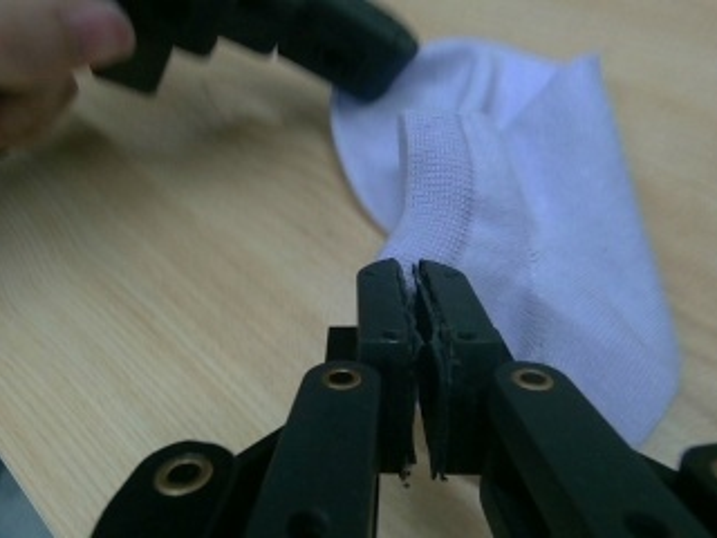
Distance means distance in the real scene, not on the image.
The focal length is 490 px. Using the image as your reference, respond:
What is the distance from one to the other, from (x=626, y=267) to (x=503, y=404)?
0.194ft

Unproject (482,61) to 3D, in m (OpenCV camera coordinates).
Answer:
(0.041, -0.069, 0.160)

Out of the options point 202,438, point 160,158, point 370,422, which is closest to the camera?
point 370,422

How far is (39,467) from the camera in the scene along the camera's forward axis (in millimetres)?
132

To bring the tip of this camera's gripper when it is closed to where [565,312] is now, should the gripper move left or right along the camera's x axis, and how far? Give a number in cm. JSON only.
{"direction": "right", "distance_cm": 3.3}

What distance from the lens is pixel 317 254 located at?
14.8 centimetres

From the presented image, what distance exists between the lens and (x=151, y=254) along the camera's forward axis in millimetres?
157

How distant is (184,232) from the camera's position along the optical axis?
0.16 m

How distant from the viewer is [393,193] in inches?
5.78

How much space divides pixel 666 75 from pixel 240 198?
0.14m

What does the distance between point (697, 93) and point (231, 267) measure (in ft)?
0.51

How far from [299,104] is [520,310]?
4.47 inches

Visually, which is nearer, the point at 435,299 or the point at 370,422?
the point at 370,422

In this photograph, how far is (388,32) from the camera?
0.15 meters

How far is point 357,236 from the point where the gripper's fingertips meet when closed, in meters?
0.04

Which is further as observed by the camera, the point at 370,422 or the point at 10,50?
the point at 10,50

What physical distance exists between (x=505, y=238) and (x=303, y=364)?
0.06 m

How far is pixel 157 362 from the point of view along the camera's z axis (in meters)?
0.14

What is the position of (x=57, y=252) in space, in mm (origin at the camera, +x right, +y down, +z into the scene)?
(-101, -6, 164)

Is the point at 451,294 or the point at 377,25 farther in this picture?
the point at 377,25

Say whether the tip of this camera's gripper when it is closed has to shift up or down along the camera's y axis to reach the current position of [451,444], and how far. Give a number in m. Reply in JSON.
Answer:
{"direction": "down", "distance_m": 0.019}

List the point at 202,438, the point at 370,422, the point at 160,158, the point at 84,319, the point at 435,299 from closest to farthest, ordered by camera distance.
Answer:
the point at 370,422, the point at 435,299, the point at 202,438, the point at 84,319, the point at 160,158

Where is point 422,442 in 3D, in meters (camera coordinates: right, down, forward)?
(0.014, 0.037, 0.104)

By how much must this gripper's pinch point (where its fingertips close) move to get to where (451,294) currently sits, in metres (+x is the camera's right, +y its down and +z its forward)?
(0.007, -0.004, -0.023)

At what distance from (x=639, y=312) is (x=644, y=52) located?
0.11 meters

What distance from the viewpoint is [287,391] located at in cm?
13.1

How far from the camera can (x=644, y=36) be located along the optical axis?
16.5 cm
